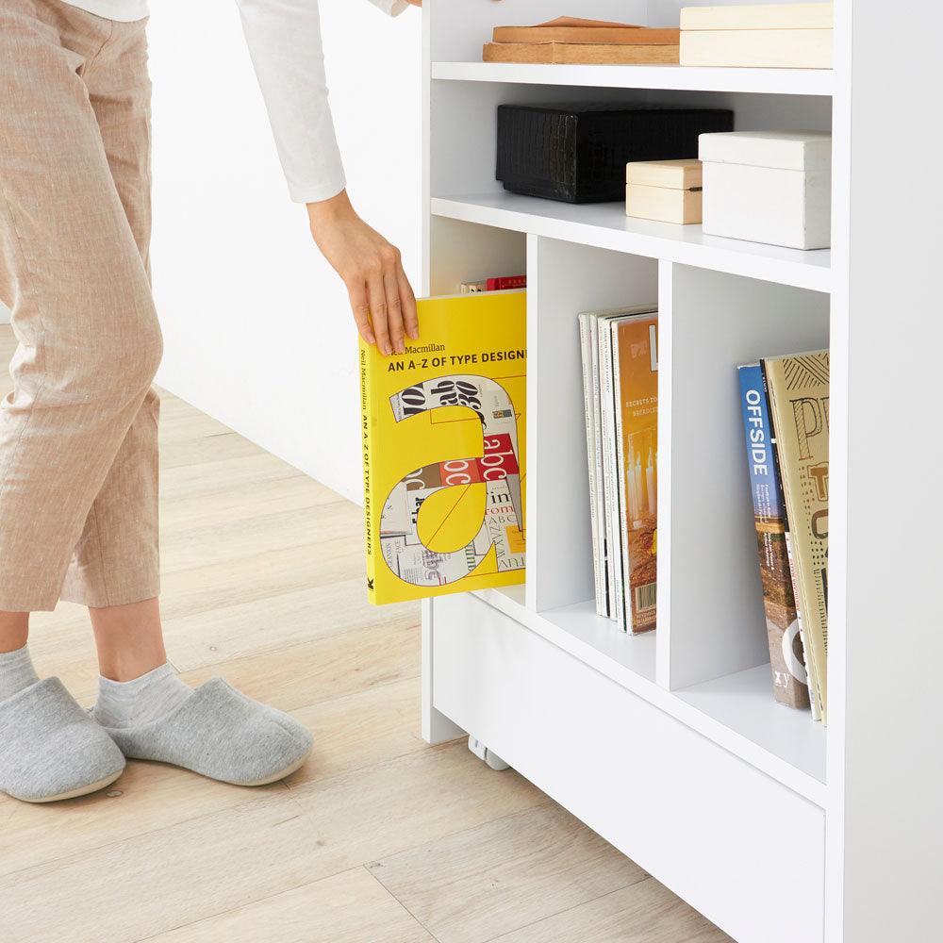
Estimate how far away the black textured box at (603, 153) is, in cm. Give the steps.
Edge pixels: (495, 130), (733, 130)
Actual size ≈ 22.4 cm
Size in the image = 733 - 495 = 238 px
Focal length ≈ 2340 px
Depth = focal length · actual size / size in the image = 2340 · 22.4 / 238 = 220.2 cm
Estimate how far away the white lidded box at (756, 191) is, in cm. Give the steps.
Edge pixels: (701, 189), (831, 189)
Actual size ≈ 10.7 cm
Size in the image = 831 - 701 = 130 px
Depth = focal length · actual size / size in the image = 2340 · 10.7 / 130 = 192.6 cm
